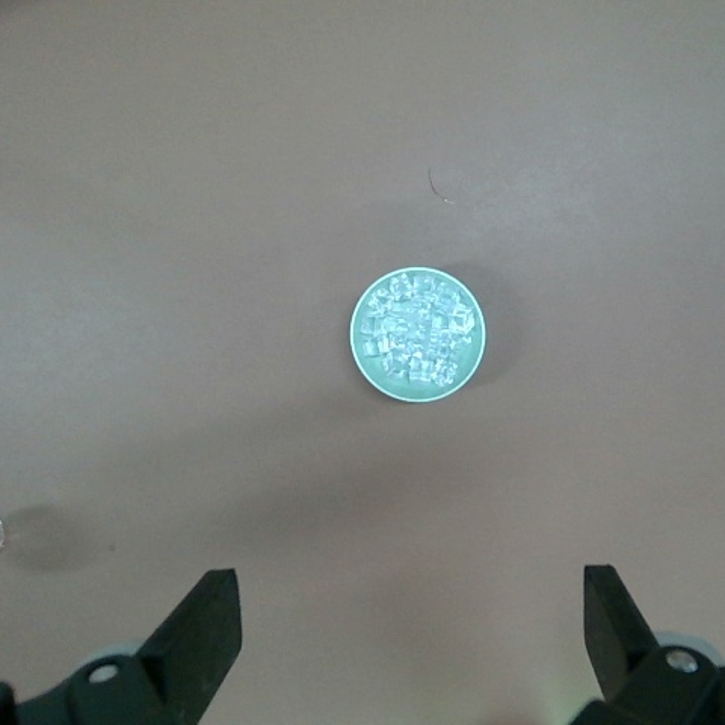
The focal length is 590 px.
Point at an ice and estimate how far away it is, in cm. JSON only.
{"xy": [417, 331], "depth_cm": 59.8}
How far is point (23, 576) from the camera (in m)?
0.68
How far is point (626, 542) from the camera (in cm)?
66.3
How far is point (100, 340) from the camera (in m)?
0.63
